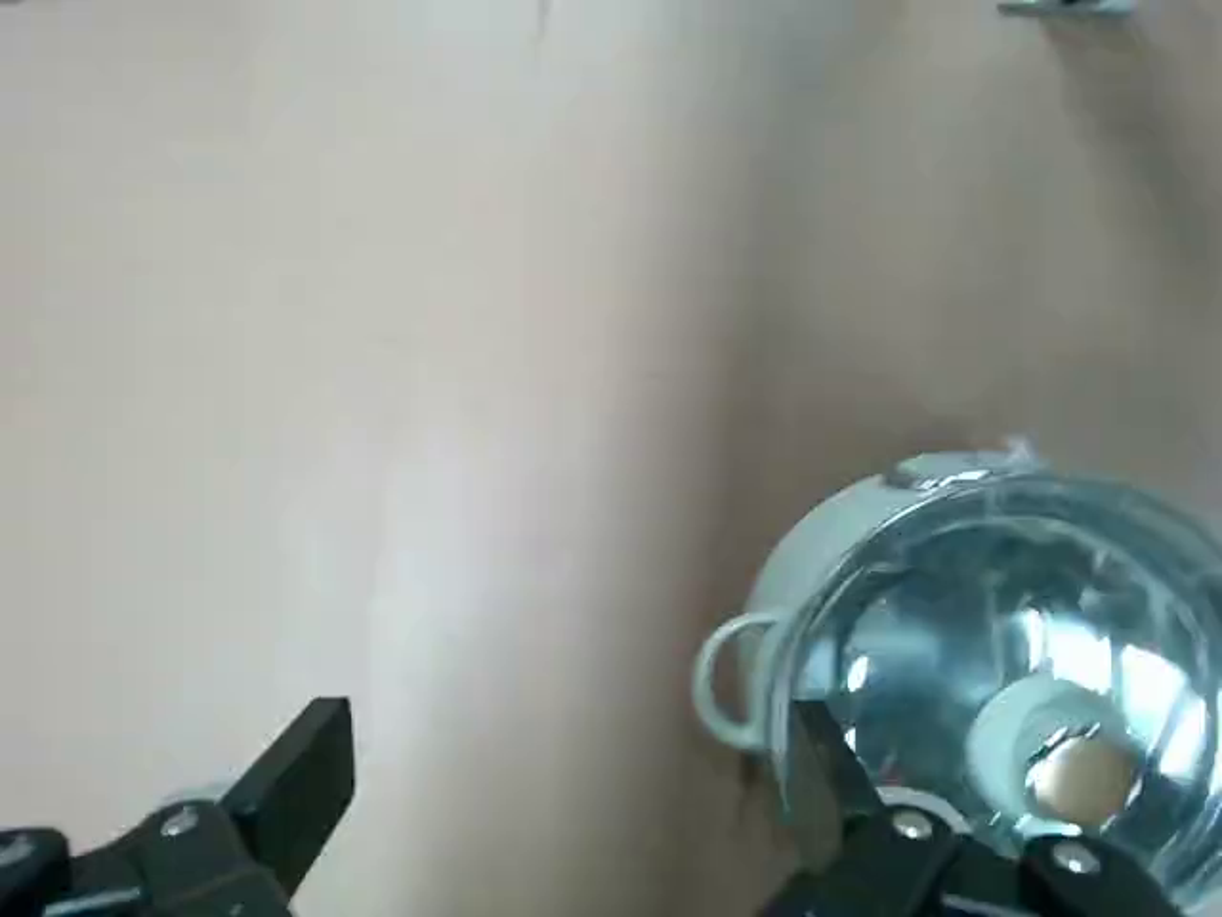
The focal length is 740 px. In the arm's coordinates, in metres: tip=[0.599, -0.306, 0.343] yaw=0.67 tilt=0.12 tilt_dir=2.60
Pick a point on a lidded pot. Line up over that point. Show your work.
Lidded pot: at (991, 650)
Spot straight below the gripper: (631, 536)
Gap right in the picture ~ 0.197 m
Gap up in the picture ~ -0.052 m
Picture right, in the arm's axes = (cos(yaw), sin(yaw)) = (cos(0.67), sin(0.67)) = (0.784, 0.621)
Picture up, in the arm's axes = (-sin(yaw), cos(yaw)) = (-0.621, 0.784)
Move = gap right * picture right + gap up * picture up = 0.197 * (0.784, 0.621) + (-0.052) * (-0.621, 0.784) = (0.187, 0.082) m
Target = tip + move = (0.599, -0.306) + (0.187, 0.082) = (0.786, -0.224) m
Distance to move = sqrt(0.187**2 + 0.082**2) = 0.204 m
Lined up before the move (within 0.02 m)? 0.204 >= 0.02, so no
